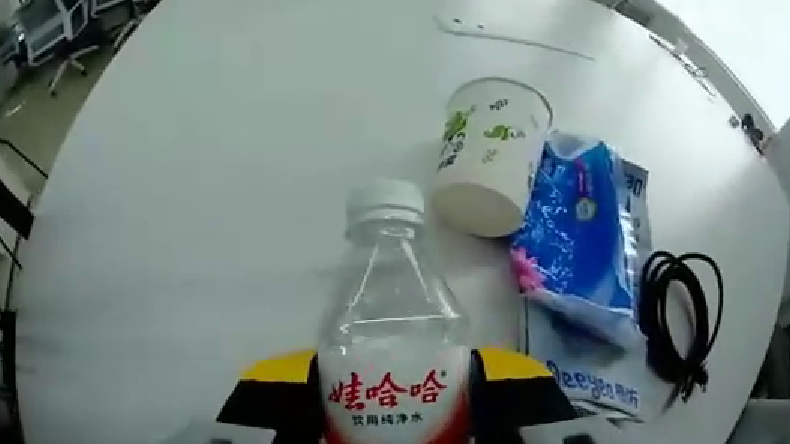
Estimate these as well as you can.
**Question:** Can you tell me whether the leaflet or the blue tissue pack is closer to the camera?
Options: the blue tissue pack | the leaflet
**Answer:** the leaflet

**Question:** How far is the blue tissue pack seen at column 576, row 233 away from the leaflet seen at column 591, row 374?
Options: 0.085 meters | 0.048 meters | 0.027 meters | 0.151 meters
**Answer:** 0.085 meters

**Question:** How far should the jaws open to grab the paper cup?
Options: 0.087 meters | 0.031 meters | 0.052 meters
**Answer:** 0.052 meters

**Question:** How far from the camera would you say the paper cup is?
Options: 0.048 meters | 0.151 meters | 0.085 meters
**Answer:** 0.151 meters

